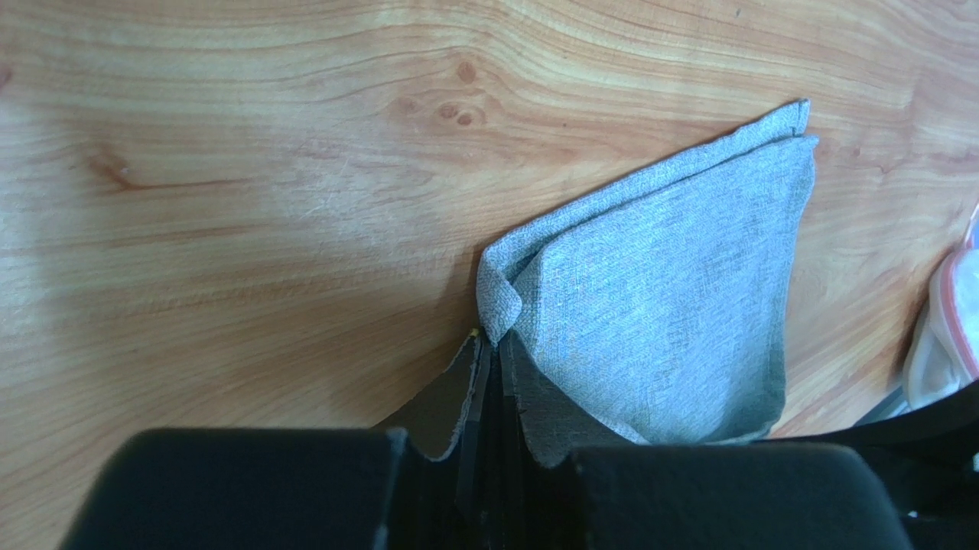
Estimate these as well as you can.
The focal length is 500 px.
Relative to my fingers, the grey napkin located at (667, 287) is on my right.
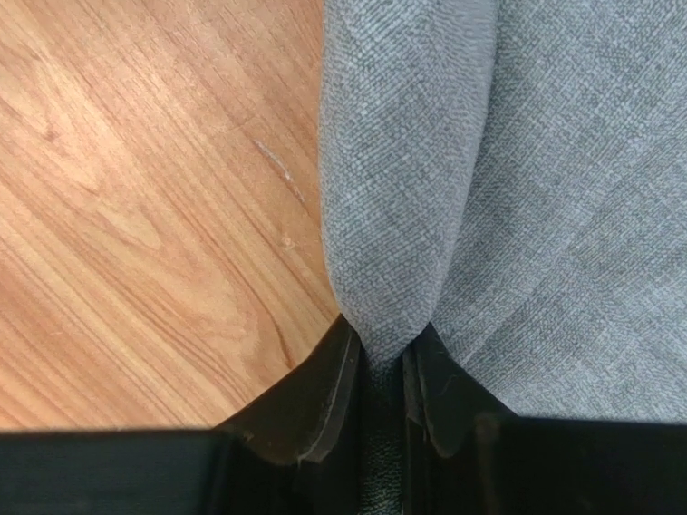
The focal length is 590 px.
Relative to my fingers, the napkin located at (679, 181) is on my right.
